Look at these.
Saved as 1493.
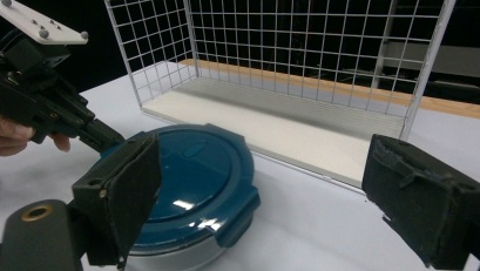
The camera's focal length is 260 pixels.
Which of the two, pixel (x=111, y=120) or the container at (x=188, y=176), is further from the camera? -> Pixel (x=111, y=120).
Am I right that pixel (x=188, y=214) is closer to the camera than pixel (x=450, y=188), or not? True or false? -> False.
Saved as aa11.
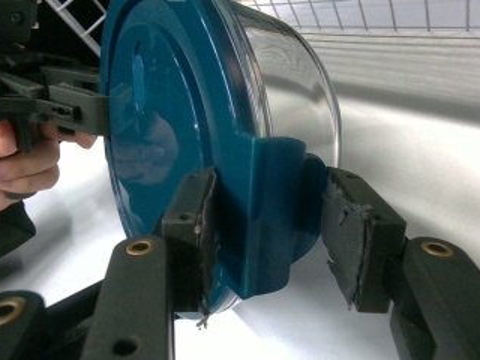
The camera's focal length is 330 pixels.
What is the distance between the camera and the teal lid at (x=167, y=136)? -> 137mm.
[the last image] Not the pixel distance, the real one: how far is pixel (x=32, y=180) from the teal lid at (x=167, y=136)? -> 173mm.
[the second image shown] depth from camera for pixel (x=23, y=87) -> 182mm.
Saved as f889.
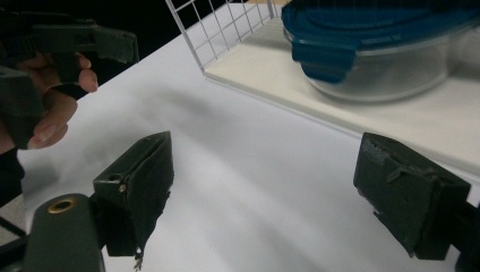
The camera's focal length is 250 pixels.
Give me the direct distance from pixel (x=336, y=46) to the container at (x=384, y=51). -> 29mm.
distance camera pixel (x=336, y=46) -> 163mm.
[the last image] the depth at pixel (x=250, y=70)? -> 308mm.
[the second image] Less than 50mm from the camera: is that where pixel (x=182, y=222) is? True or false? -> False.
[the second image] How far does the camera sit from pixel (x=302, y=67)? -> 139mm.
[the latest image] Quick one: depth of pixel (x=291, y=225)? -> 175mm.
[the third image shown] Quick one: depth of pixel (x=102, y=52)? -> 211mm.
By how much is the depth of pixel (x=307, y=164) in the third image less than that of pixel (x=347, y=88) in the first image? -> 255mm.
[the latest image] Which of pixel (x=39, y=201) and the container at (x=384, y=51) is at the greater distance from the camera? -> Pixel (x=39, y=201).
